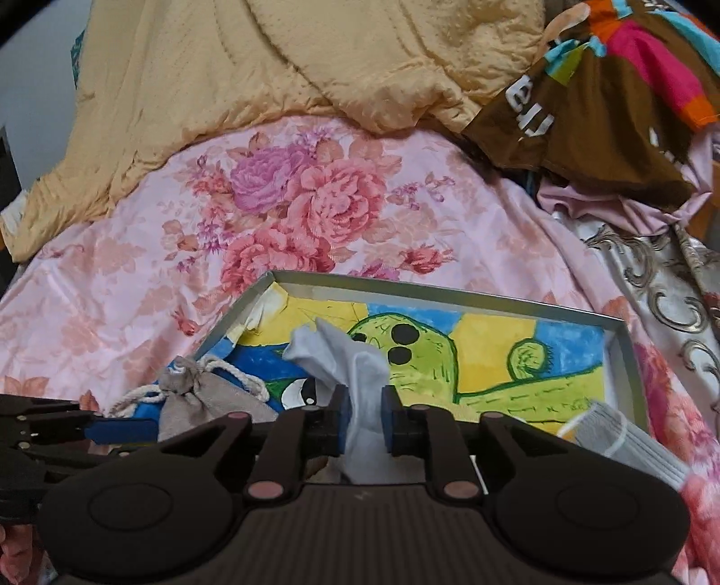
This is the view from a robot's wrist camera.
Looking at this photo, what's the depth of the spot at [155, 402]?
about 21.8 cm
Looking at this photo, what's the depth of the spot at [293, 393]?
about 26.6 cm
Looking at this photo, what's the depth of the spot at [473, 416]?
about 22.6 cm
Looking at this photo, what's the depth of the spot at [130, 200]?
about 45.3 cm
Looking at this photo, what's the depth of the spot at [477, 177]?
about 42.3 cm
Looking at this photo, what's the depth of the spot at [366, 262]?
about 38.1 cm
